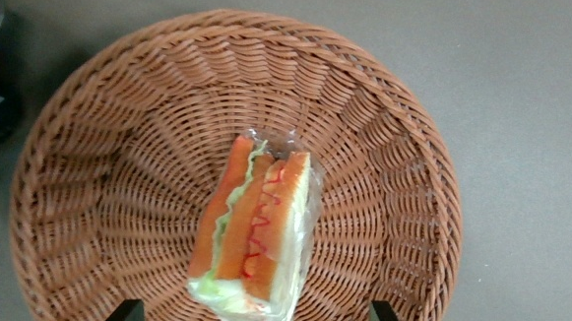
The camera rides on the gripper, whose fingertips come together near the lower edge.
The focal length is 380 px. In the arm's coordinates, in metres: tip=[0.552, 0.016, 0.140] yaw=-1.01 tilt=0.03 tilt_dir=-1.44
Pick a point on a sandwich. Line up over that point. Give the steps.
Sandwich: pixel (255, 234)
Spot straight below the gripper: (260, 304)
Error right in the picture: about -0.003 m
Error up in the picture: about 0.023 m
Picture right, in the arm's axes = (cos(yaw), sin(yaw)) = (cos(-1.01), sin(-1.01)) = (0.532, -0.847)
Picture up, in the arm's axes = (-sin(yaw), cos(yaw)) = (0.847, 0.532)
Move = error right * picture right + error up * picture up = -0.003 * (0.532, -0.847) + 0.023 * (0.847, 0.532) = (0.018, 0.015) m
New position = tip + move = (0.552, 0.016) + (0.018, 0.015) = (0.570, 0.031) m
Length of the move = sqrt(0.018^2 + 0.015^2) = 0.023 m
Lined up to begin with (within 0.02 m)? 0.023 >= 0.02, so no
